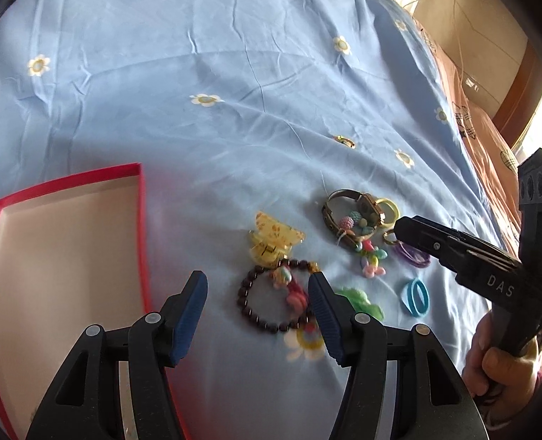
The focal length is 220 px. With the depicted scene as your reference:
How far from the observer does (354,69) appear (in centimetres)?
36.4

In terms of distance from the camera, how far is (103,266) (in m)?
0.133

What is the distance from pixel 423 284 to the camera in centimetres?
18.1

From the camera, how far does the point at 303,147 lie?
9.62 inches

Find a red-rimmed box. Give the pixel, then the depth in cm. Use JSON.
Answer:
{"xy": [140, 235], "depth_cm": 13.4}

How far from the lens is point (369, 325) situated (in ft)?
0.229

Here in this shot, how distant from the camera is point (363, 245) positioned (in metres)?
0.197

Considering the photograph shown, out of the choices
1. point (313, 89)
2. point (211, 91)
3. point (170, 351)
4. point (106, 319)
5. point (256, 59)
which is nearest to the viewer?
point (170, 351)

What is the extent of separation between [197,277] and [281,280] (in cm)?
7.2

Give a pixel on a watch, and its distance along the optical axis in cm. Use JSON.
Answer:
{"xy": [363, 207], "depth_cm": 21.3}

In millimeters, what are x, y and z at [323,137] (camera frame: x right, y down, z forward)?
(67, -105, 258)

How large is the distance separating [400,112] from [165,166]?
20.50 inches

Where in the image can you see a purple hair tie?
[411,256]

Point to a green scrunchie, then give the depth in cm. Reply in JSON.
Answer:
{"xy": [363, 302], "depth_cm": 15.1}

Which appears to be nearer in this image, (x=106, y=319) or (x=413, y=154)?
(x=106, y=319)

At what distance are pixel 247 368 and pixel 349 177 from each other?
0.218m

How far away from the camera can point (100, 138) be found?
190 mm

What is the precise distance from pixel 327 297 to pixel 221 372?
93mm

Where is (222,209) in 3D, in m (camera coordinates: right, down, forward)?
(-0.042, -0.009, 0.187)

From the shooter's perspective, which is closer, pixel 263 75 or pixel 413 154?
pixel 263 75

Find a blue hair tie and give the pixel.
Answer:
(414, 297)

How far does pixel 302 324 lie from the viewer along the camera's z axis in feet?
0.496

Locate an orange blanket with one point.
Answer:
(480, 137)
